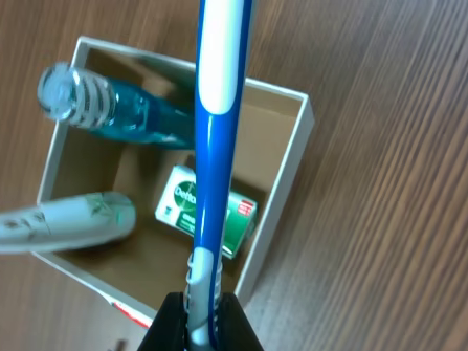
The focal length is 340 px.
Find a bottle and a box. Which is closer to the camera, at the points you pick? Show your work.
Bottle: pixel (103, 105), depth: about 19.9 cm
Box: pixel (133, 268), depth: about 32.6 cm
Compare the depths: 19.9 < 32.6
Answer: bottle
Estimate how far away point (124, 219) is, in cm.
32.2
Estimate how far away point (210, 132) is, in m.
0.069
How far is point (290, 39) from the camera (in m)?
0.311
